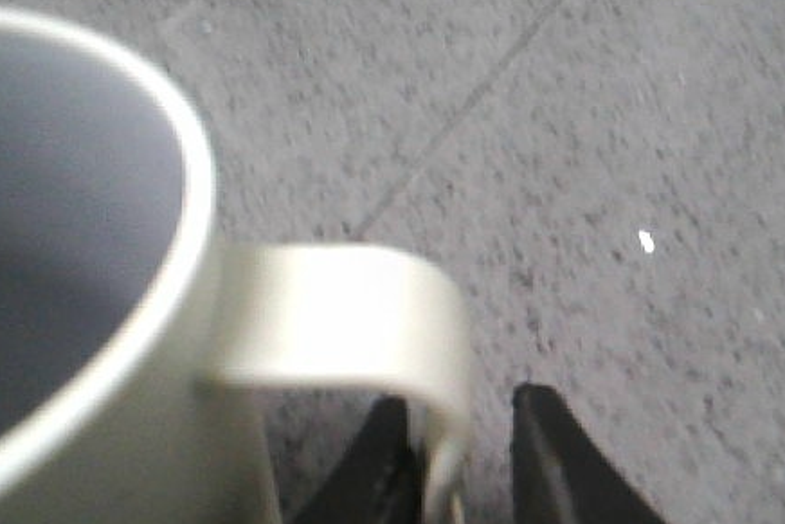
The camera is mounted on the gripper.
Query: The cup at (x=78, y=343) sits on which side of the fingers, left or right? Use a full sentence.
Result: In this image, the cup at (x=78, y=343) sits on the gripper's left.
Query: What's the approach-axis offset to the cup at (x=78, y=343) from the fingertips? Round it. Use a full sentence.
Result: Only counting the approach direction, the cup at (x=78, y=343) is forward of the fingertip plane by 0.02 metres.
